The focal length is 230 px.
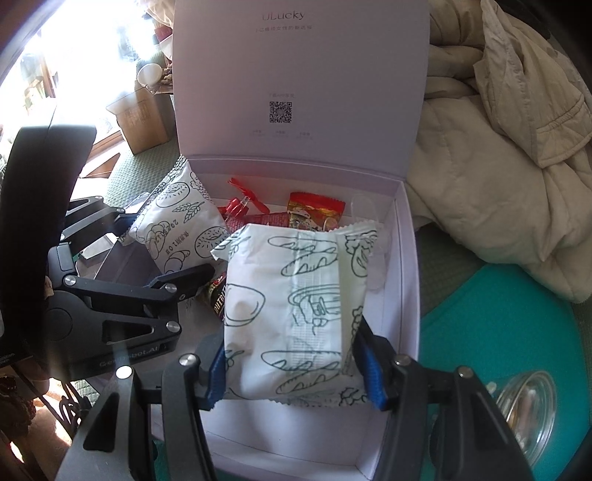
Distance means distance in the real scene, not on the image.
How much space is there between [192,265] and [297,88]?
15.4cm

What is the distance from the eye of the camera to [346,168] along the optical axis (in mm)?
179

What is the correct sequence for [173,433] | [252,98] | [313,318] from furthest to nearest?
[252,98], [313,318], [173,433]

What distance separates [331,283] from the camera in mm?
88

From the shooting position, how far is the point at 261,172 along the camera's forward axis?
0.657 ft

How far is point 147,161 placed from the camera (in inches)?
12.06

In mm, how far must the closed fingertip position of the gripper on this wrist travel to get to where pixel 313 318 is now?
52

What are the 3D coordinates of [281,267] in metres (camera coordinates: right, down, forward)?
(-0.005, 0.005, 0.090)

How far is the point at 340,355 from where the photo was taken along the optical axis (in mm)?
73

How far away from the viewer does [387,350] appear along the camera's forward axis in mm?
81

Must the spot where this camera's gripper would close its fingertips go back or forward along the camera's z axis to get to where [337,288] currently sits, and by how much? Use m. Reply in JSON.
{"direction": "back", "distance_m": 0.042}

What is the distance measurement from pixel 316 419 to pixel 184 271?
13.2cm

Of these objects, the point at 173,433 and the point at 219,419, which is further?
the point at 219,419

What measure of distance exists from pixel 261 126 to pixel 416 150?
0.457 ft

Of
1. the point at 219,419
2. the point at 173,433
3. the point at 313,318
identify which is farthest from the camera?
the point at 219,419

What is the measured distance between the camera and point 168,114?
0.342 meters

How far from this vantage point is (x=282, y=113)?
0.157 m

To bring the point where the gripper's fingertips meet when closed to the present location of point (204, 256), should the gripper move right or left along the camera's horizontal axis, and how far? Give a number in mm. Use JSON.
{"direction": "left", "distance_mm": 63}

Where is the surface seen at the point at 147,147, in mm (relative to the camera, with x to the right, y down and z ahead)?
(-275, -204, 329)

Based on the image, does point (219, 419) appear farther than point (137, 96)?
No

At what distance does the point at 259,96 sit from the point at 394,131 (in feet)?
0.364

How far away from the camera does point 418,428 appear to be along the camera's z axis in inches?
1.64

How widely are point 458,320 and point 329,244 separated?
0.159 meters

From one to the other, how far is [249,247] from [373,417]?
0.131 meters

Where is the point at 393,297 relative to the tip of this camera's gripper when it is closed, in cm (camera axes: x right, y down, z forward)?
(7.0, -0.7, 2.0)

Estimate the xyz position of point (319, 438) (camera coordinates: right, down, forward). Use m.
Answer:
(0.017, 0.122, 0.115)

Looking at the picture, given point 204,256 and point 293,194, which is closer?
point 204,256
